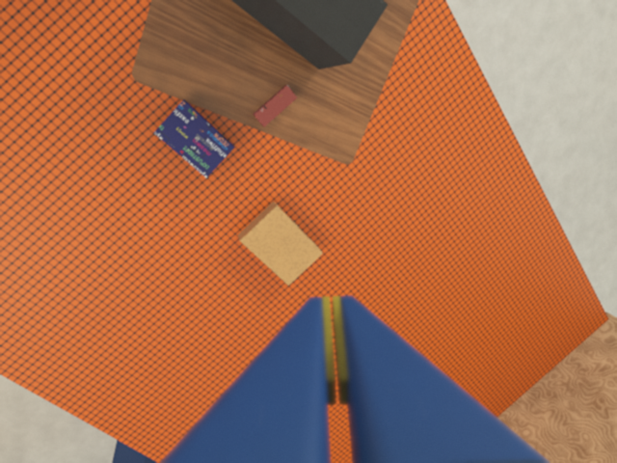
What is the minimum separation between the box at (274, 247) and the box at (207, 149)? Roughly 0.090 m.
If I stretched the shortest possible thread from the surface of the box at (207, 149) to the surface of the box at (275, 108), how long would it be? Roughly 0.045 m.
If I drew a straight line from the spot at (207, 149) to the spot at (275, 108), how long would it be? Roughly 0.100 m.
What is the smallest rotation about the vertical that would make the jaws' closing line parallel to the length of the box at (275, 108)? Roughly 36°.
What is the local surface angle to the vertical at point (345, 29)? Roughly 90°.
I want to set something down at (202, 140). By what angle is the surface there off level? Roughly 0°.
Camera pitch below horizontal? Roughly 66°.
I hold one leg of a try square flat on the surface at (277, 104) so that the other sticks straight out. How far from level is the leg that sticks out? Roughly 90°.
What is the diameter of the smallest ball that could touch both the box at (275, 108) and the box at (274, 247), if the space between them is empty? Roughly 0.102 m.
